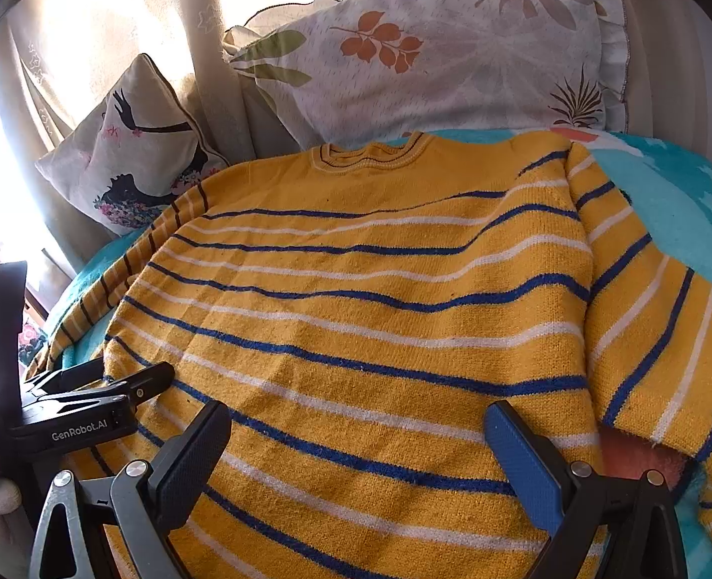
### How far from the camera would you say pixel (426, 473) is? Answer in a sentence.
As far as I can tell, pixel (426, 473) is 95 millimetres from the camera.

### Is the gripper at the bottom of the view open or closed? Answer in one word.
Open

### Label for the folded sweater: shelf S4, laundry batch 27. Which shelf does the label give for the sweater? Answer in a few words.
Shelf S4

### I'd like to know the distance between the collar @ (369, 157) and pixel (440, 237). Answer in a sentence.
In the real scene, the collar @ (369, 157) and pixel (440, 237) are separated by 156 millimetres, point to point.

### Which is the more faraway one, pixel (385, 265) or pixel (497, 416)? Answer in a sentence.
Measured from the camera, the farther of pixel (385, 265) and pixel (497, 416) is pixel (385, 265).

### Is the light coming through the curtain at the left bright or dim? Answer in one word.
Bright

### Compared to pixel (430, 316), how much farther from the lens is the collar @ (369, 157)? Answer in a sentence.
How much farther the collar @ (369, 157) is than pixel (430, 316) from the camera: 143 millimetres.

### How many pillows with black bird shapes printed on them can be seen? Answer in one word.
One

